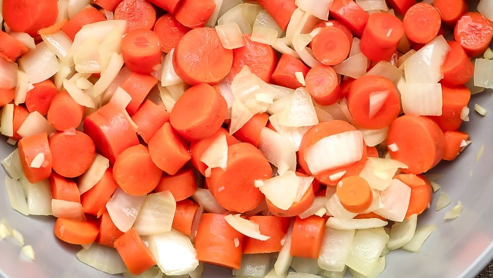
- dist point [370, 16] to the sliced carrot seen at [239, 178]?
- About 0.093 m.
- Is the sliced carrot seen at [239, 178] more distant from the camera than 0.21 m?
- Yes.
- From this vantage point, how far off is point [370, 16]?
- About 0.462 m.
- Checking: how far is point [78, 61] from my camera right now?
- About 0.461 m.
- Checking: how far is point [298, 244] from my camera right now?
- About 0.453 m.
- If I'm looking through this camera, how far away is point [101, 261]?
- About 0.456 m.
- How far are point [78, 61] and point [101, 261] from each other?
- About 0.089 m.
